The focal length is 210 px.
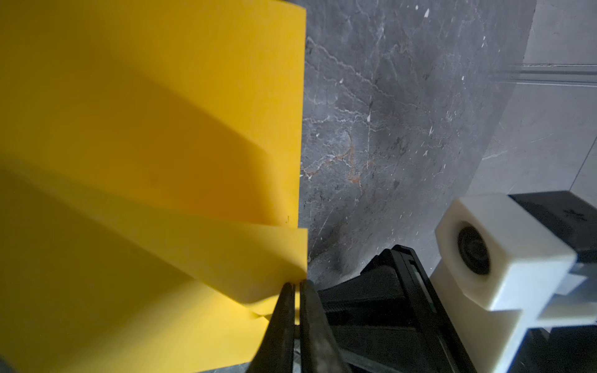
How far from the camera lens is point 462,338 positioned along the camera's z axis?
0.362 feet

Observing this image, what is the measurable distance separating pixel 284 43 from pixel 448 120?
253mm

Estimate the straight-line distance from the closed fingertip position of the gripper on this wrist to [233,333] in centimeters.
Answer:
4.1

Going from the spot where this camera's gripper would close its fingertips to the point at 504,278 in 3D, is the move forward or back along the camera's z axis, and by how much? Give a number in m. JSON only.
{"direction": "back", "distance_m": 0.023}

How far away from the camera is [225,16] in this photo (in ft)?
0.200

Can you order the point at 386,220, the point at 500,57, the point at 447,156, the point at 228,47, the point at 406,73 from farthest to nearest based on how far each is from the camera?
the point at 500,57
the point at 447,156
the point at 386,220
the point at 406,73
the point at 228,47

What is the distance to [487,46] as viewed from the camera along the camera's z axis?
0.850ft

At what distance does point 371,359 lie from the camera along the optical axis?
99mm

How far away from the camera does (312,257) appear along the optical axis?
14.2 cm

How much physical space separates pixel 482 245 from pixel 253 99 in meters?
0.102

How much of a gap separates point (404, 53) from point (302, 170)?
0.339 feet

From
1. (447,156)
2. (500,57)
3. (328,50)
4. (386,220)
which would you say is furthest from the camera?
(500,57)

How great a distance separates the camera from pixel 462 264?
9.1 cm

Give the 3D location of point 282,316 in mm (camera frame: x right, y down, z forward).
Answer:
(-5, 45, 71)

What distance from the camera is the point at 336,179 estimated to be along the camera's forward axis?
0.427ft

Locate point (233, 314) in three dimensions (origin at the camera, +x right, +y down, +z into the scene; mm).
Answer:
(-31, 63, 102)

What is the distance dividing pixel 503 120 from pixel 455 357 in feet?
2.480

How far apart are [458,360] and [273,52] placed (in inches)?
6.31

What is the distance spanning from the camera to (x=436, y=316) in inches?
4.67

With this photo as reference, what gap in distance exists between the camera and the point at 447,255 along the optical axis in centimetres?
9.8

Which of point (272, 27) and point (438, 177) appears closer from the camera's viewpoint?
point (272, 27)

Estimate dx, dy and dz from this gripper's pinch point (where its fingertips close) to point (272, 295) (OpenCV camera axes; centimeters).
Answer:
(-1.1, 0.2, 0.5)

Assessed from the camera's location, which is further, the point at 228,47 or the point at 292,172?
the point at 292,172

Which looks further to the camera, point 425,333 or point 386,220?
point 386,220

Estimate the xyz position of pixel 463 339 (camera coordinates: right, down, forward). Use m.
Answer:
(0.087, 0.080, 0.110)

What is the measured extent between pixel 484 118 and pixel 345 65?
0.460 metres

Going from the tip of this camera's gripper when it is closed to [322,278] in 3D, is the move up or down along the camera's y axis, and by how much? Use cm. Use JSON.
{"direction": "down", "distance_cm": 2.3}
